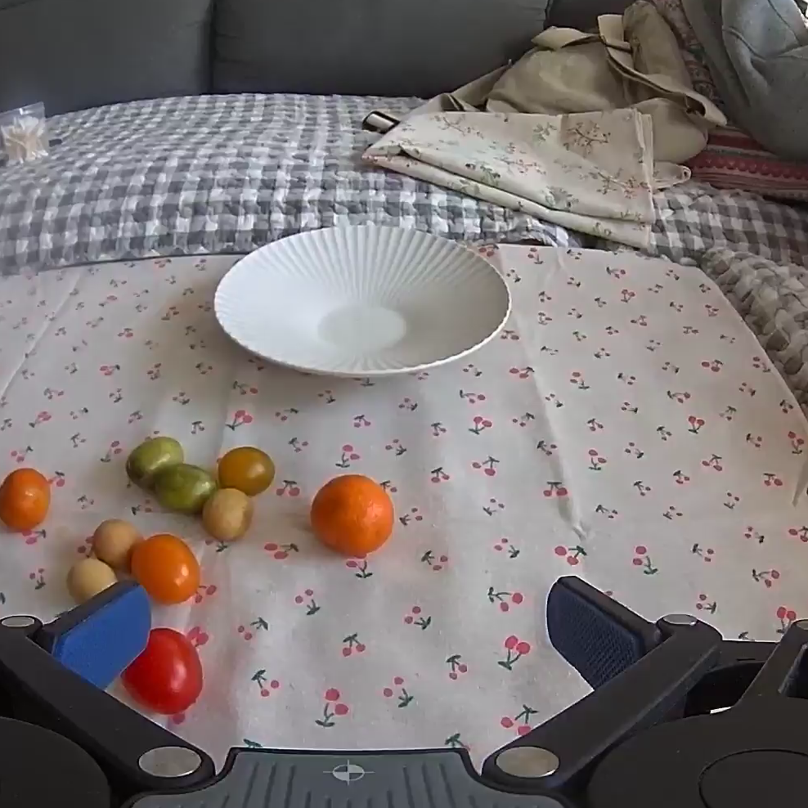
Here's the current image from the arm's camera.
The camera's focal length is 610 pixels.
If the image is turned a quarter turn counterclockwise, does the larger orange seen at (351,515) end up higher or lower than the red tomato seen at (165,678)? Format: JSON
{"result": "higher"}

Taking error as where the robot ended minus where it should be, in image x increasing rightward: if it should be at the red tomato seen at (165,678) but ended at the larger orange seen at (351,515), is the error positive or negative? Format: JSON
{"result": "positive"}

